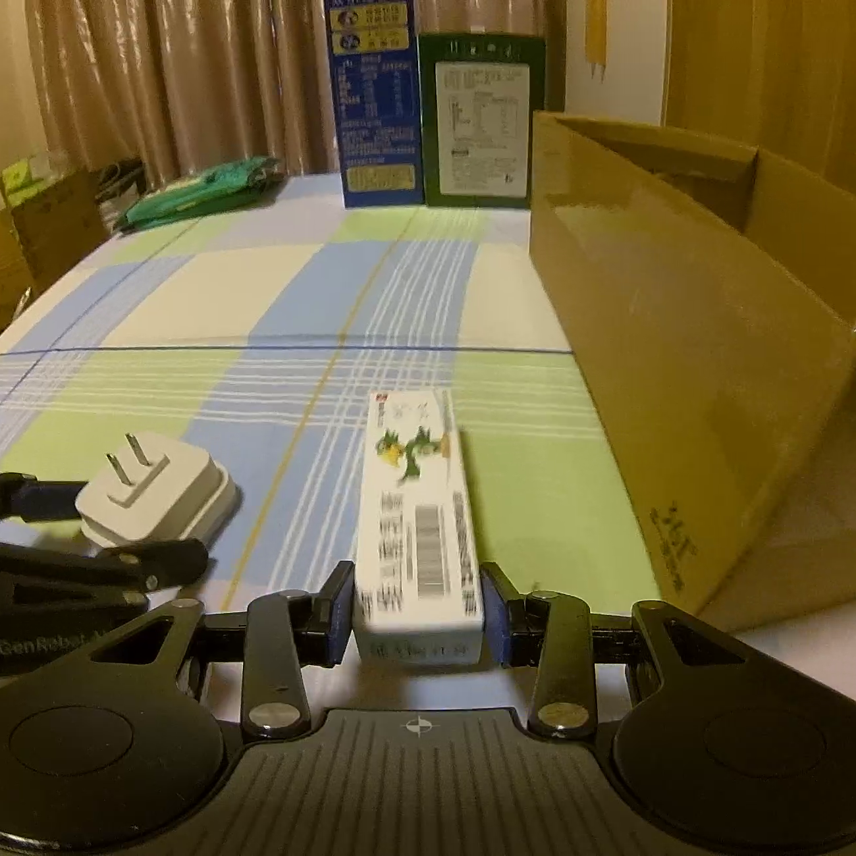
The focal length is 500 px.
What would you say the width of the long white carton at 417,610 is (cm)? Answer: 3.3 centimeters
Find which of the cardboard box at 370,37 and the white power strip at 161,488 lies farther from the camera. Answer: the cardboard box
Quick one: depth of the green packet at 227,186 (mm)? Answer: 492 millimeters
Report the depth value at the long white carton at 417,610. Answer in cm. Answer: 12.2 centimeters
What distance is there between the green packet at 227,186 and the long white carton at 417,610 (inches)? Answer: 22.1 inches
